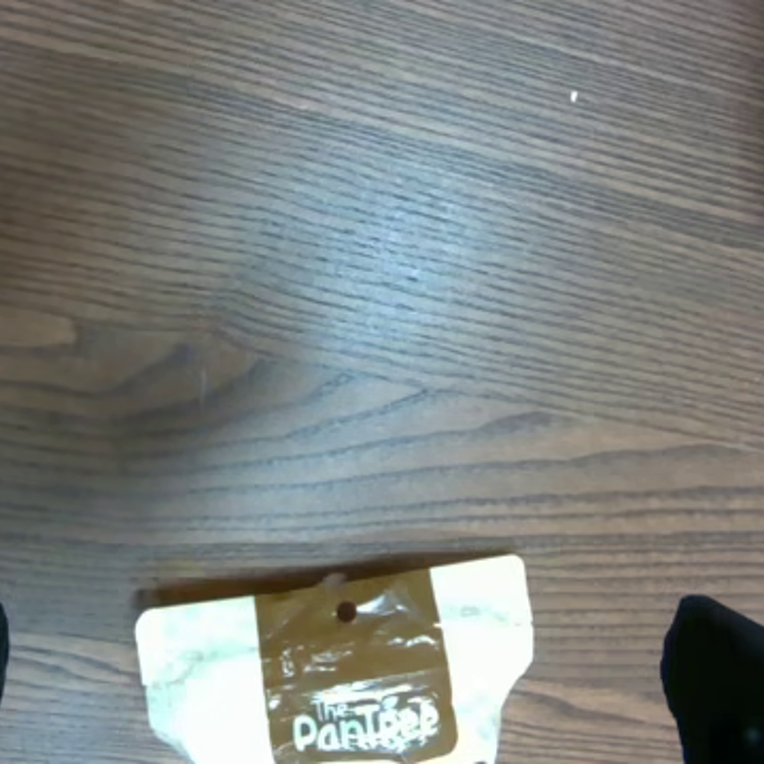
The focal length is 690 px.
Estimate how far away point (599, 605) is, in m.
0.304
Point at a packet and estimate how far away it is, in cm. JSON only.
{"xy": [353, 671], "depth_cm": 26.5}
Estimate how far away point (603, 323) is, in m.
0.279
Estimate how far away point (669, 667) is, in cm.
9.5
